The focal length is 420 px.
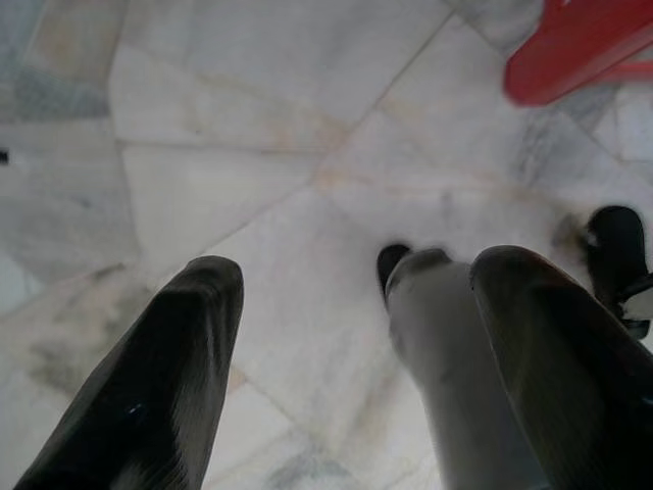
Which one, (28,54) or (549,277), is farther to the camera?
(28,54)

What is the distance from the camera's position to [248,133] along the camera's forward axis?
0.623 m

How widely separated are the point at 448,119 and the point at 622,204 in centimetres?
27.6

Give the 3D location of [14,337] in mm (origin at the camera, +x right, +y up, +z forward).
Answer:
(-556, -159, 718)

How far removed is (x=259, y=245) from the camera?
64.4cm

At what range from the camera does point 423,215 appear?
0.616 m

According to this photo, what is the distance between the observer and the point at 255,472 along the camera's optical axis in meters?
0.699

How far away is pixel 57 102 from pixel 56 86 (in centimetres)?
2.5

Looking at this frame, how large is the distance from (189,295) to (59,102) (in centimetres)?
74.4

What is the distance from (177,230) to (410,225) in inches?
14.39

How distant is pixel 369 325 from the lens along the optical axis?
641 millimetres

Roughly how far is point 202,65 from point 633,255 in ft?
2.180

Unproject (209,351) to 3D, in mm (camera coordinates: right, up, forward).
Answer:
(-22, -19, 72)

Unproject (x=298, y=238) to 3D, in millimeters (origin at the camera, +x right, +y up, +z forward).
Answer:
(-52, 12, 637)

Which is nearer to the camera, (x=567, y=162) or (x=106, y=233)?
(x=567, y=162)

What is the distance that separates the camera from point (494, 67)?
1.910 ft

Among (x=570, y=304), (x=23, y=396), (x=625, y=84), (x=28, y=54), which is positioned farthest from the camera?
(x=23, y=396)

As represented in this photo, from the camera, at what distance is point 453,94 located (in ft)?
1.941

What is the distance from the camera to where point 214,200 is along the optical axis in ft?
2.105

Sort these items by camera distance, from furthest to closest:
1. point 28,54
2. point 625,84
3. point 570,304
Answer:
1. point 28,54
2. point 625,84
3. point 570,304

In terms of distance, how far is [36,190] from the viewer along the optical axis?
67.4 centimetres

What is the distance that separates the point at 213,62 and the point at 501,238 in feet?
1.647
